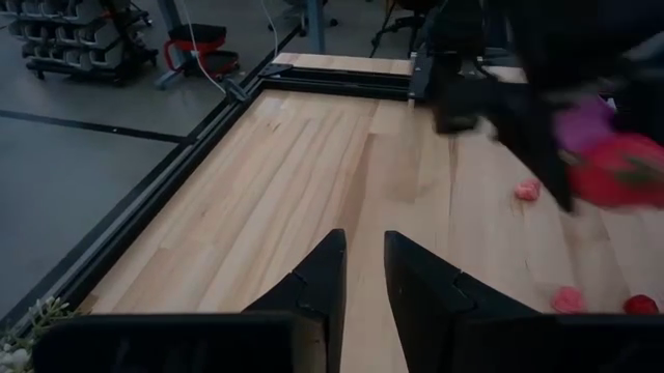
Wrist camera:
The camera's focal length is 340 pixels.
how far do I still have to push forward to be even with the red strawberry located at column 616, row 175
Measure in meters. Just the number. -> 0.09
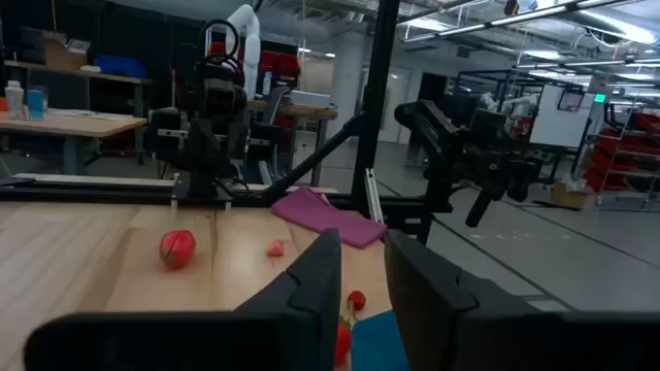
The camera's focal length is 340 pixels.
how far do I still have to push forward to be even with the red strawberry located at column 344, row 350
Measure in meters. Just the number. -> 0.16
